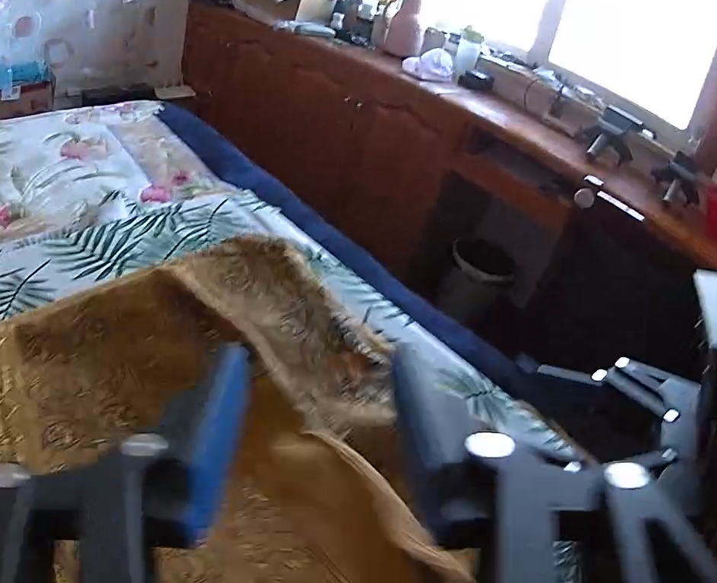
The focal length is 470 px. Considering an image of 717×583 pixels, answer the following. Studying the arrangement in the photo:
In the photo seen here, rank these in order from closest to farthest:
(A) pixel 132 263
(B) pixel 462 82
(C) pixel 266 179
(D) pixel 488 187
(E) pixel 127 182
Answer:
(A) pixel 132 263 < (E) pixel 127 182 < (C) pixel 266 179 < (D) pixel 488 187 < (B) pixel 462 82

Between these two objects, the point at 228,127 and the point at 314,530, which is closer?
the point at 314,530

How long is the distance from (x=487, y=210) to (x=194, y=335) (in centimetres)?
144.1

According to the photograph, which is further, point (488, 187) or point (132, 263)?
point (488, 187)

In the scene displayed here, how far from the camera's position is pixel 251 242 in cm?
40.5

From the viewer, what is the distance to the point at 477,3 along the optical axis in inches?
58.24

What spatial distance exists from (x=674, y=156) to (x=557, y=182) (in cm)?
41.2

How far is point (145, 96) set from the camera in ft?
5.811

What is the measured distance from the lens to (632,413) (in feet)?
0.819

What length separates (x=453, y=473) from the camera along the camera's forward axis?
0.080 m

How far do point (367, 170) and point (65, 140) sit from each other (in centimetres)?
91.5

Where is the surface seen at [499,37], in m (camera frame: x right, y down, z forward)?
(0.537, -0.907, 1.486)

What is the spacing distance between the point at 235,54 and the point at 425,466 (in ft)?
6.337

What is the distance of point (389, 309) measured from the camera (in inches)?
16.83

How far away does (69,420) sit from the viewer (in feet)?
0.780

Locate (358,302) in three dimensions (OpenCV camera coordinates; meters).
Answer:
(0.000, 0.010, 0.422)

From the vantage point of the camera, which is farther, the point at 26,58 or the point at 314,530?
the point at 26,58

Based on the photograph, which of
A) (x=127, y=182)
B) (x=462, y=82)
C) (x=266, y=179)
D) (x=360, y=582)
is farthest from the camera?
(x=462, y=82)

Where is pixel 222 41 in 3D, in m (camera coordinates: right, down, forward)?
(-0.556, -1.032, 1.695)

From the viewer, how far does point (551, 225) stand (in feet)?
3.742

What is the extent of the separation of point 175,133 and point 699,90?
159.8 centimetres

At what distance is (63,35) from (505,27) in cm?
173.2

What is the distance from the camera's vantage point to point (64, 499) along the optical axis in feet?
0.206
